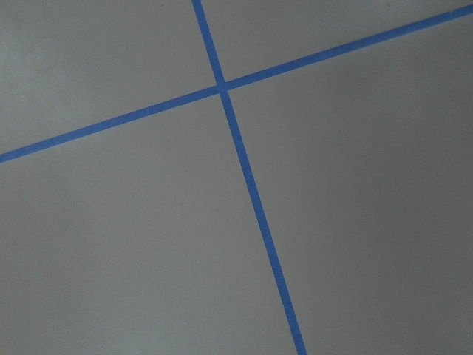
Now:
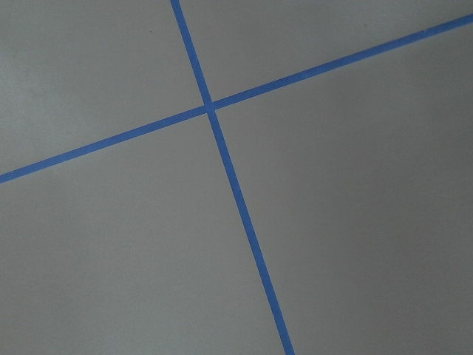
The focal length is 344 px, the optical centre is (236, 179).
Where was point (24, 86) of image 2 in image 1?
[28, 61]
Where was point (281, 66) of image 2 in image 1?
[299, 45]
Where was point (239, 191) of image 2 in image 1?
[251, 176]
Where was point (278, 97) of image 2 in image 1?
[294, 79]
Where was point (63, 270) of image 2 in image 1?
[66, 253]
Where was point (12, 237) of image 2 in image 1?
[14, 218]
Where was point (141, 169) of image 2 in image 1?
[149, 151]
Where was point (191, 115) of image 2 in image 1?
[203, 95]
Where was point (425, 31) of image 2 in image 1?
[451, 13]
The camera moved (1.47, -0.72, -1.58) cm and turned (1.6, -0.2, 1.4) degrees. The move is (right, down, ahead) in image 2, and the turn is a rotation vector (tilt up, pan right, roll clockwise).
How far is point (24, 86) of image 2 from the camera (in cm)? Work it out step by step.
In image 1: (28, 61)
Lens distortion: small
Corrected for the turn = (28, 61) rotated by (-1.6, 0.2, -1.4) degrees = (29, 77)
Disparity in y = 77 − 86 = -9 px, too small to triangulate
Estimated depth ≈ 42.6 cm
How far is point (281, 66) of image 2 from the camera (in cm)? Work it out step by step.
In image 1: (299, 45)
Lens distortion: small
Corrected for the turn = (299, 45) rotated by (-1.6, 0.2, -1.4) degrees = (296, 54)
Disparity in x = 296 − 281 = 15 px
Pixels from centre = 296 − 236 = 60 px
Depth = (focal length × move right − pixels from centre × move ahead) ÷ disparity = (344 × 1.47 − 60 × (-1.58)) ÷ 15 = (505.68 − (-94.8)) ÷ 15 = 600.48 ÷ 15 = 40.0 cm
